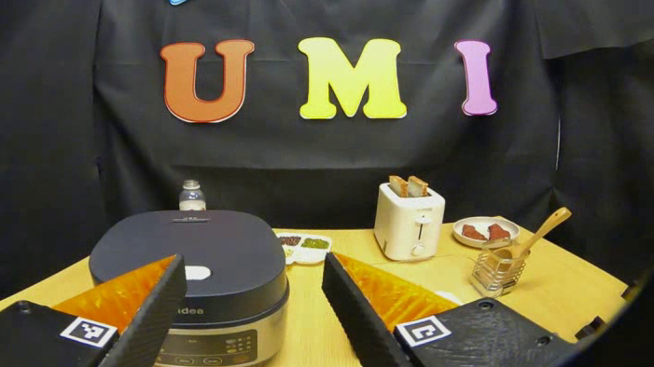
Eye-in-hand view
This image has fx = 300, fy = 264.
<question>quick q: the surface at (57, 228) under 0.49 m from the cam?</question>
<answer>no</answer>
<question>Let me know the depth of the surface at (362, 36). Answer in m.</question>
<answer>0.862 m</answer>
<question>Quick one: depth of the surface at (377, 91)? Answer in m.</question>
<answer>0.897 m</answer>
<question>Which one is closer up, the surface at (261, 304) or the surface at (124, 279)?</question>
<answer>the surface at (124, 279)</answer>
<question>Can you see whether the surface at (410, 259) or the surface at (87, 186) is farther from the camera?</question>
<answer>the surface at (87, 186)</answer>
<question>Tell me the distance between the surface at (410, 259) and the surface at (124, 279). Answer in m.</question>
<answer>0.589 m</answer>
